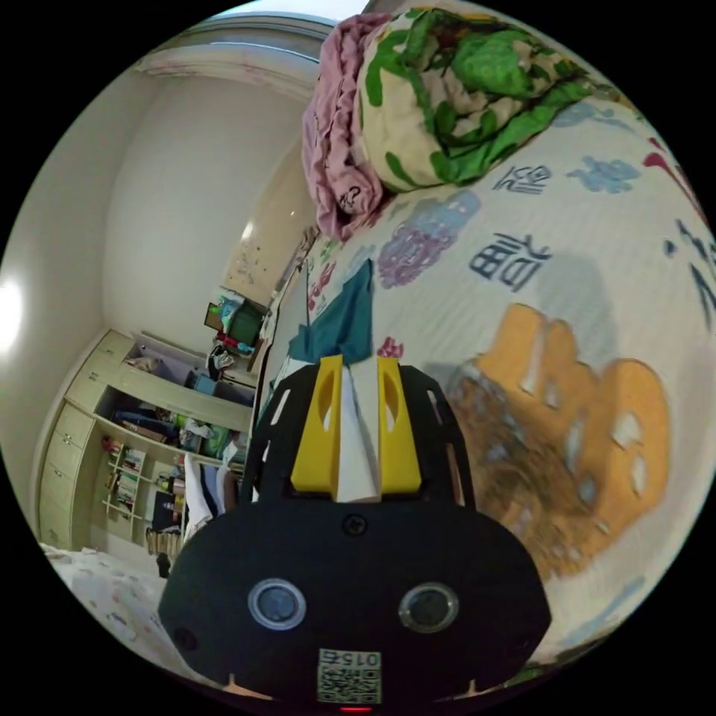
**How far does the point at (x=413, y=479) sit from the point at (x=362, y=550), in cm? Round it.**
Roughly 3 centimeters

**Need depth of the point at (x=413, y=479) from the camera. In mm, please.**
Roughly 60 millimeters

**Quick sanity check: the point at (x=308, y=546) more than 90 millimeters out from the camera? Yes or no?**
No

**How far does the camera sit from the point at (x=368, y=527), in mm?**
Roughly 44 millimeters

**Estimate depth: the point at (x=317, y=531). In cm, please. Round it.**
Roughly 4 centimeters

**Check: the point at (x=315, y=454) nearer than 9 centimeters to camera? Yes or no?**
Yes

